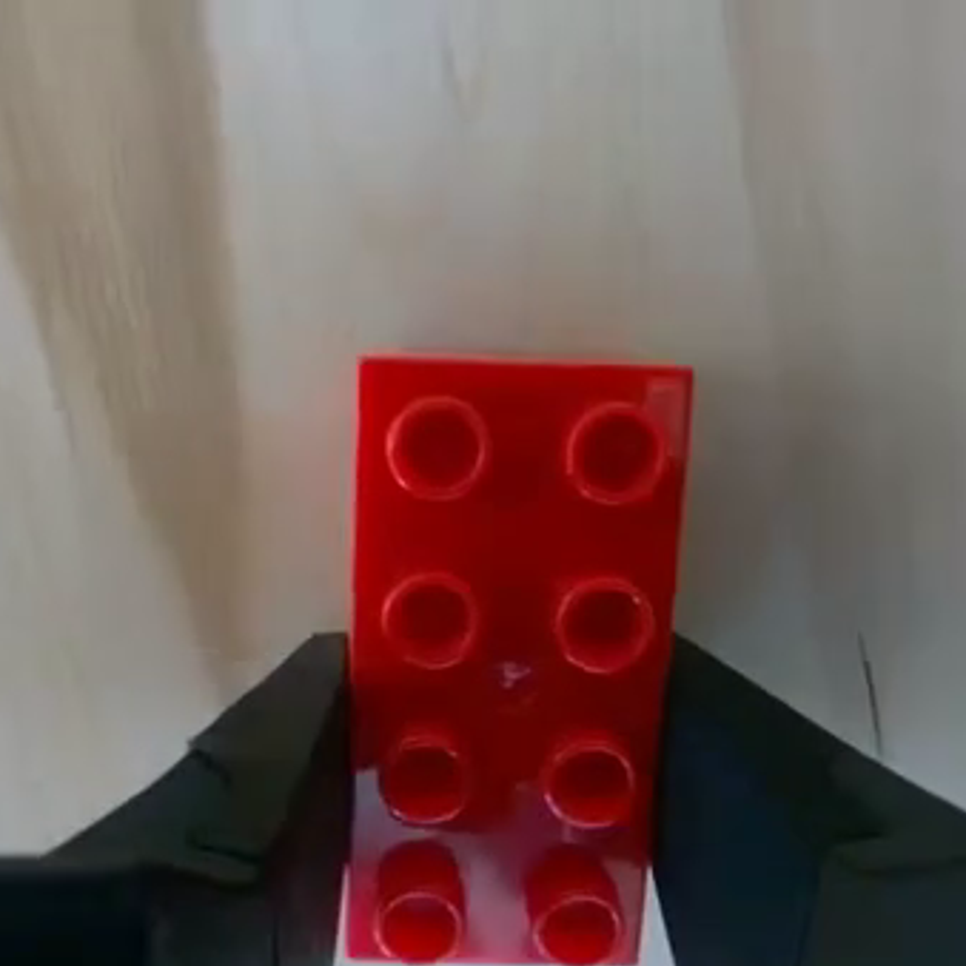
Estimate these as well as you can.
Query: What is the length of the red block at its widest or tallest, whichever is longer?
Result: 2.4 inches.
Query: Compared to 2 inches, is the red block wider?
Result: Nope.
